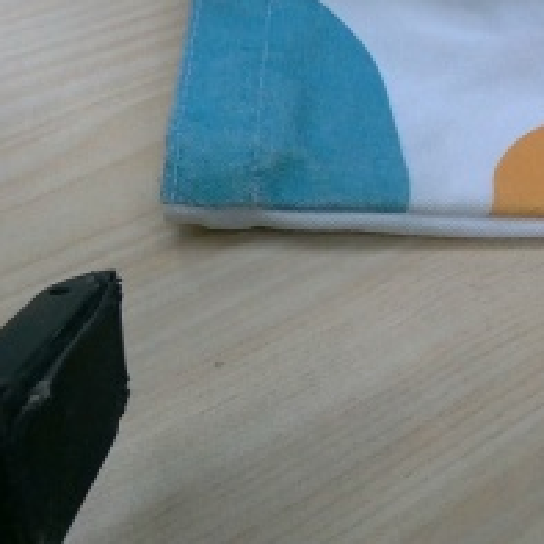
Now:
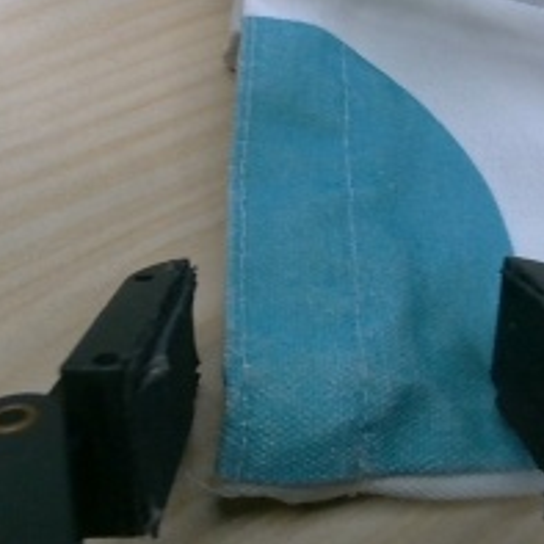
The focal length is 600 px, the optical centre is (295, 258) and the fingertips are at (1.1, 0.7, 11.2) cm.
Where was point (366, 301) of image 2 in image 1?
[266, 108]
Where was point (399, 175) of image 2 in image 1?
[305, 48]
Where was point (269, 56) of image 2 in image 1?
out of view
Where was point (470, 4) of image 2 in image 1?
out of view
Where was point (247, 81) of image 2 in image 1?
out of view
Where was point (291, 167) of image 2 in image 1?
[226, 38]
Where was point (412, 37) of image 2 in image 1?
out of view
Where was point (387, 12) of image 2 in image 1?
out of view
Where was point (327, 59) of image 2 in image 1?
out of view
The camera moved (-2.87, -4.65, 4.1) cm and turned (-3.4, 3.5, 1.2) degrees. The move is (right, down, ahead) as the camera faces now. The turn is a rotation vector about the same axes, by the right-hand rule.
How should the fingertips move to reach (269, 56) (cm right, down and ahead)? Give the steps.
In image 1: out of view, so can't triangulate
Estimated depth ≈ 12.9 cm
Right of the camera = (x - centre x) · depth / focal length = (269 - 295) · 12.9 / 600 = -0.6 cm
Down from the camera = (y - centre y) · depth / focal length = (56 - 258) · 12.9 / 600 = -4.3 cm
Offset = (right, down, depth) - fingertips = (-0.6, -4.3, 12.9) - (1.1, 0.7, 11.2) = (-1.7, -5.0, 1.7) cm
Would the fingertips close on that exact spot? no
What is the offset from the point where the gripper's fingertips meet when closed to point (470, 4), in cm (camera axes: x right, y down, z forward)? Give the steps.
In image 1: out of view, so can't triangulate
Estimated depth ≈ 15.4 cm
Right of the camera = (x - centre x) · depth / focal length = (470 - 295) · 15.4 / 600 = 4.5 cm
Down from the camera = (y - centre y) · depth / focal length = (4 - 258) · 15.4 / 600 = -6.5 cm
Offset = (right, down, depth) - fingertips = (4.5, -6.5, 15.4) - (1.1, 0.7, 11.2) = (3.4, -7.2, 4.2) cm
Would the fingertips close on that exact spot? no
